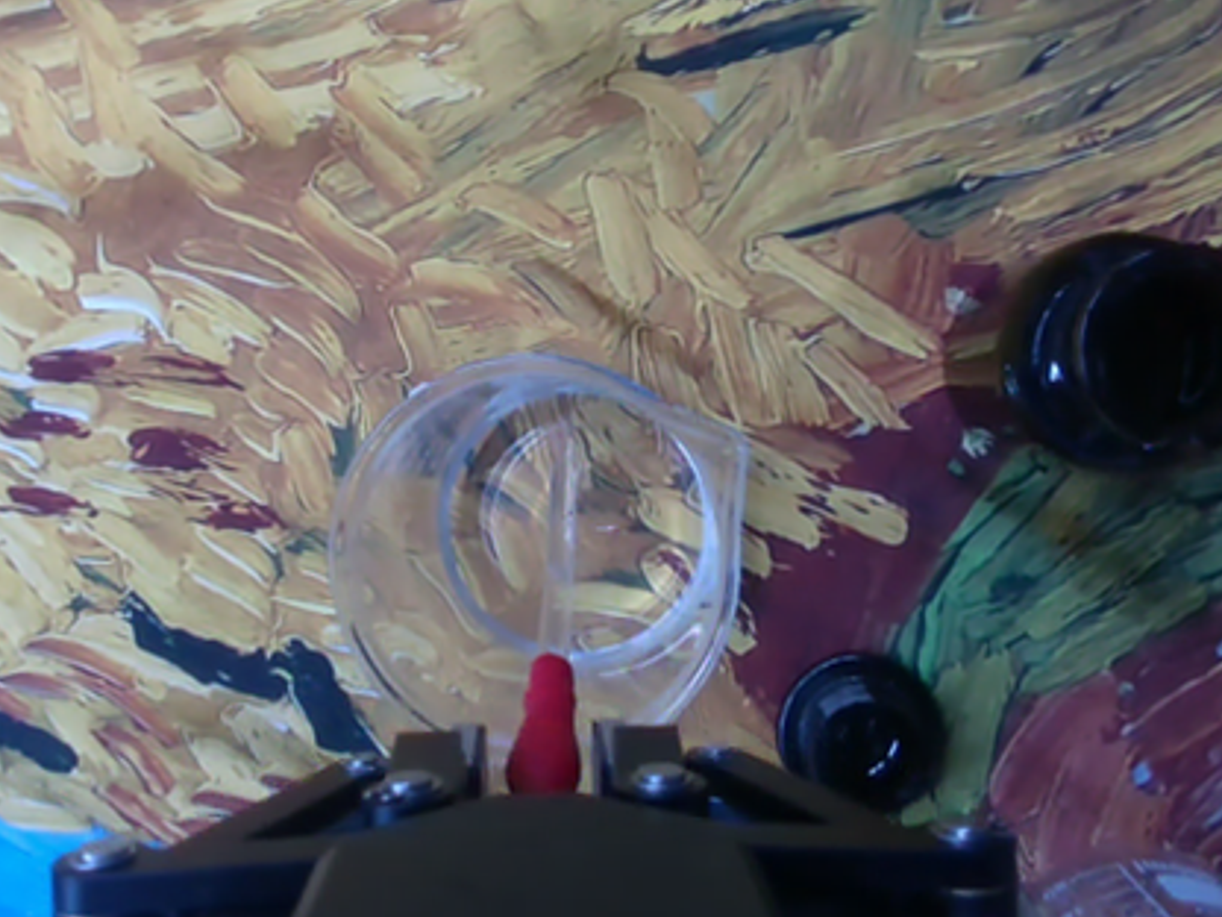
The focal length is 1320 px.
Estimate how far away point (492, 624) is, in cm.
37.8
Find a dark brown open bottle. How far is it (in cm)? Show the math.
Position in the image: (1141, 348)
Edge pixels: (1128, 470), (1166, 239)
Size in the image = sqrt((1166 - 1128)^2 + (470 - 239)^2) = 234 px
True size: about 4.9 cm
Depth = focal length * true size / size in the image = 1320 * 4.9 / 234 = 27.6 cm
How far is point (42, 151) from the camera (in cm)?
39.2
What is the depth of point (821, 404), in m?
0.372
